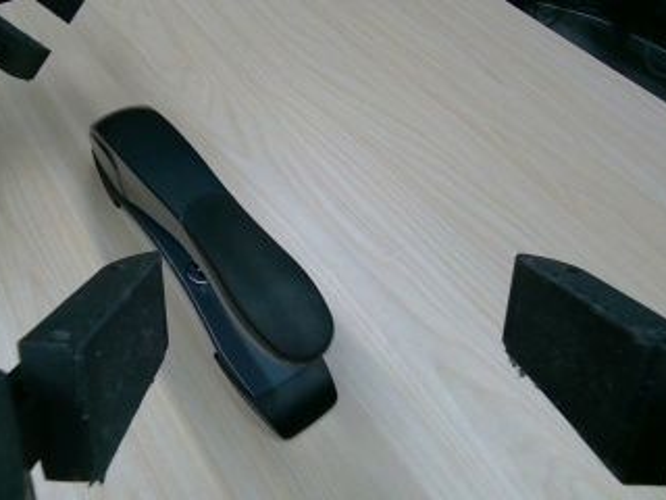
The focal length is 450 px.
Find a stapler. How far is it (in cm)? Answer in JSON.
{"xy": [259, 303], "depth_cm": 18.0}
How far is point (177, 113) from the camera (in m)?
0.369
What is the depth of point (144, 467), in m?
0.233
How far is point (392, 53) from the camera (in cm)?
43.0
